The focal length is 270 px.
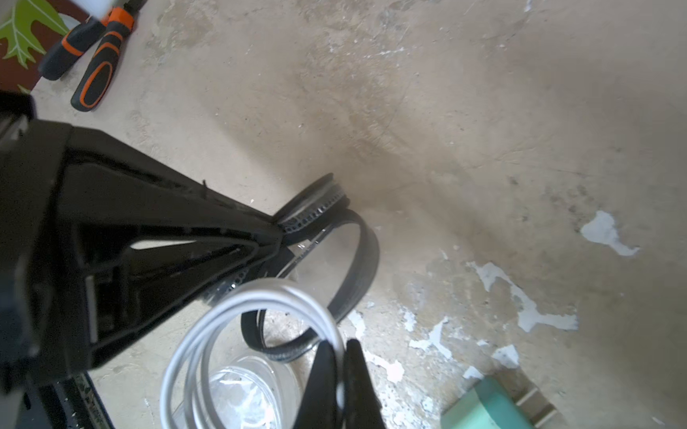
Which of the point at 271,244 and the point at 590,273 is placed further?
the point at 590,273

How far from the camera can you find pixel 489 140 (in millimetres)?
201

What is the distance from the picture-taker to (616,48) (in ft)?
0.629

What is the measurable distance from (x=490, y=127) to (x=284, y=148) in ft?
0.551

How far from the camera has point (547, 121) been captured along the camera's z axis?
0.638ft

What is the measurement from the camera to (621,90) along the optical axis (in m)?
0.187

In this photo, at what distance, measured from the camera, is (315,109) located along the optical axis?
236 millimetres

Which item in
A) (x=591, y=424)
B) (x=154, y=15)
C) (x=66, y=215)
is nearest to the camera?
(x=66, y=215)

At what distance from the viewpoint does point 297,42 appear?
0.251m

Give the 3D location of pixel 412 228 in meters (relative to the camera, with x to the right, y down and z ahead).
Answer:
(0.052, 0.010, 0.204)

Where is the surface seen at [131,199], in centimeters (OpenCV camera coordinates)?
(-6.2, -0.4, 7.6)

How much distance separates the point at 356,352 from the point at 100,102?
39.6 cm

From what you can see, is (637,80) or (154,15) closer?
(637,80)

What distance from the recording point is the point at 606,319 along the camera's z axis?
0.564 ft

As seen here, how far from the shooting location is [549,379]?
0.571 feet

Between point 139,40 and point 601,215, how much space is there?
468 millimetres

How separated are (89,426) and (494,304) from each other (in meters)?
0.366
